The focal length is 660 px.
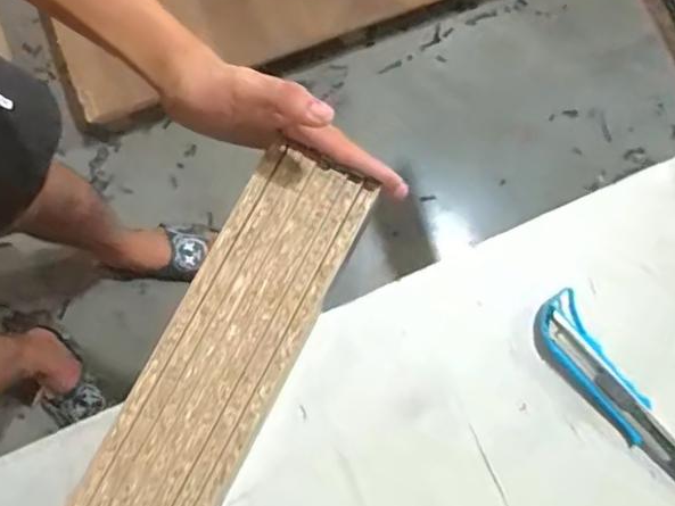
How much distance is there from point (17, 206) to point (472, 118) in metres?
0.973

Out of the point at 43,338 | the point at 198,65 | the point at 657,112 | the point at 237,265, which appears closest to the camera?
the point at 198,65

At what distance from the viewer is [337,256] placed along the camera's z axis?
0.479 metres

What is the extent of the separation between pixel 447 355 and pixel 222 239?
21.4cm

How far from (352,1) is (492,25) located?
0.319 m

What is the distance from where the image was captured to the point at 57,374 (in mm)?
1225

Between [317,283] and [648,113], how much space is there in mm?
1236

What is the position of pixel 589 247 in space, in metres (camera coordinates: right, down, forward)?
(0.215, -0.005, 0.570)

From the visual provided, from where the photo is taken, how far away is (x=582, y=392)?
0.547m

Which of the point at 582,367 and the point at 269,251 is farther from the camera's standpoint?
the point at 582,367

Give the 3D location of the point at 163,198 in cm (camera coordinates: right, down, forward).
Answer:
(-36.4, -11.4, 136.8)

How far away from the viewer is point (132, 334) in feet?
4.368

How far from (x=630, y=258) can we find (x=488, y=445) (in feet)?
0.656

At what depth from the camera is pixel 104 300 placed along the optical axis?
136.5 cm

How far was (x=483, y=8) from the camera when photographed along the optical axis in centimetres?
144.4

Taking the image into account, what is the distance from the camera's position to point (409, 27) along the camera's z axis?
1.410m

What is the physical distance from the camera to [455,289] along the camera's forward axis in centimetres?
56.3

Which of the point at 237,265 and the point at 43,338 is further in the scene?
the point at 43,338

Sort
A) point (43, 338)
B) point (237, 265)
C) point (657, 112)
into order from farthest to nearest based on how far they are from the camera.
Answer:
point (657, 112) → point (43, 338) → point (237, 265)

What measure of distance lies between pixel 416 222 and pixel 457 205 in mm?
98

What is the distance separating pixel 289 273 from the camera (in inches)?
18.75

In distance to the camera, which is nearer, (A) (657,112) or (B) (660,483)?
(B) (660,483)

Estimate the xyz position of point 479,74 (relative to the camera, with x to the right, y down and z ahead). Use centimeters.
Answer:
(31.6, -39.7, 145.3)
